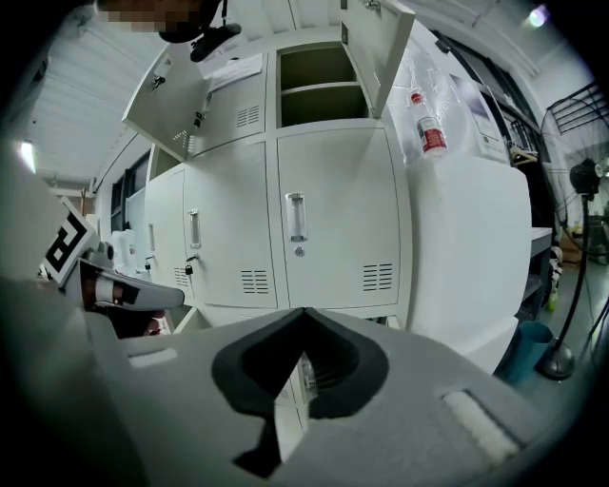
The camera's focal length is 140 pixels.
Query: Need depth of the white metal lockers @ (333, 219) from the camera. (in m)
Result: The camera is 0.295 m from the white metal lockers @ (333, 219).
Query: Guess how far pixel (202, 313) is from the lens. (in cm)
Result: Pixel (202, 313) sits about 36.7 cm away.
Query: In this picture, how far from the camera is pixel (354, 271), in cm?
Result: Pixel (354, 271) sits about 29.7 cm away.
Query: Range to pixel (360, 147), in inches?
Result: Roughly 10.8 in from the viewpoint.
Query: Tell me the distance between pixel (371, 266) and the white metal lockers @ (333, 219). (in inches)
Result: That's roughly 5.1 in.
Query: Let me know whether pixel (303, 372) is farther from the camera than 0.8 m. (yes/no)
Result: No
